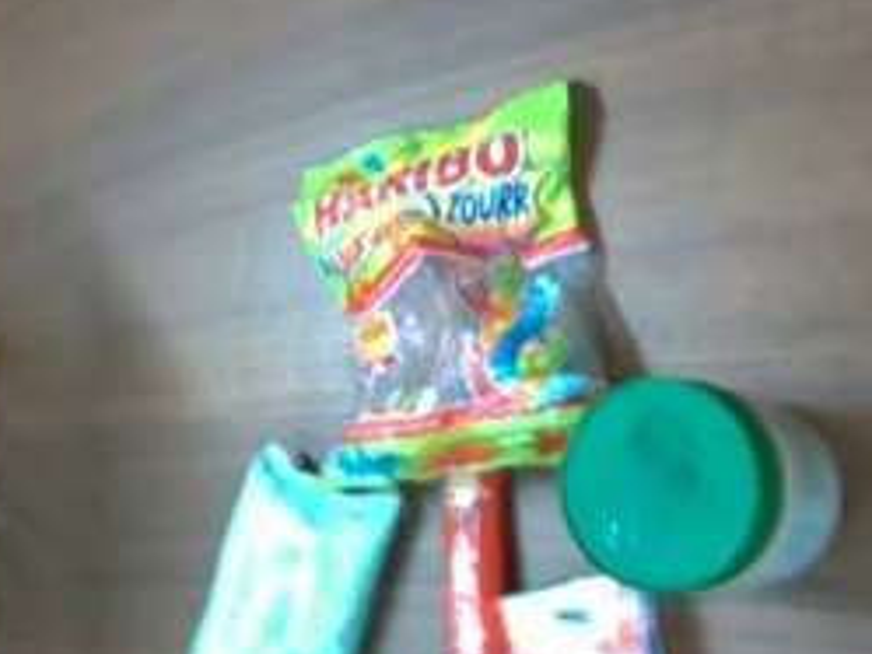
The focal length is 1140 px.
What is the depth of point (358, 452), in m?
0.472
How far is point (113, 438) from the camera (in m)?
0.619
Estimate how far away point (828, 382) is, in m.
0.399
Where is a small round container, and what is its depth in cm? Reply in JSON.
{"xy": [702, 470], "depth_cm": 33.4}
